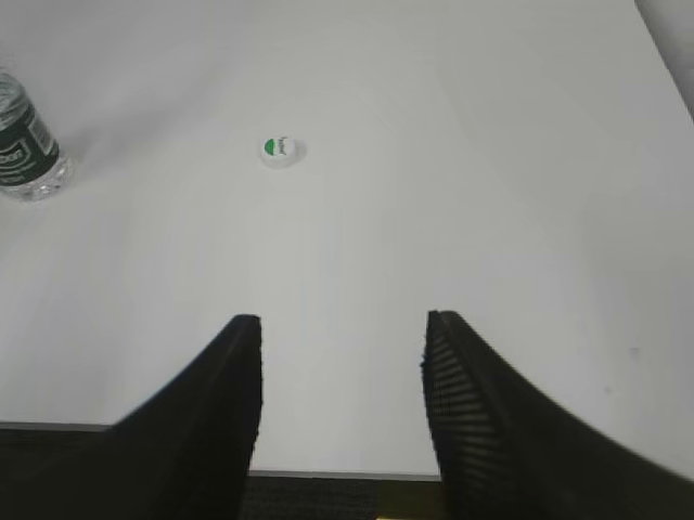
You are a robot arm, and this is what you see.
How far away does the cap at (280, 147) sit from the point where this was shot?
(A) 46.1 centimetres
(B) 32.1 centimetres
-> (A)
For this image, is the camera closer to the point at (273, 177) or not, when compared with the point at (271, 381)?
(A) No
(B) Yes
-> (A)
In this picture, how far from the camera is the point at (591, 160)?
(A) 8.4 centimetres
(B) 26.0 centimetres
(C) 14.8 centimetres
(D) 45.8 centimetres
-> (D)
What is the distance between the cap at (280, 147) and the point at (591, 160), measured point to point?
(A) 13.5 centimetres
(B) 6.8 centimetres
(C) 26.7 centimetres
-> (C)
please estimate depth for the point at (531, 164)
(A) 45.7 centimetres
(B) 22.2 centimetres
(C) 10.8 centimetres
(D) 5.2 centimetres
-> (A)
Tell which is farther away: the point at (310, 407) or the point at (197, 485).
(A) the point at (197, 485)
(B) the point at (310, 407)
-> (B)
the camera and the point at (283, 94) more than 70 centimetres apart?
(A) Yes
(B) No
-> (B)
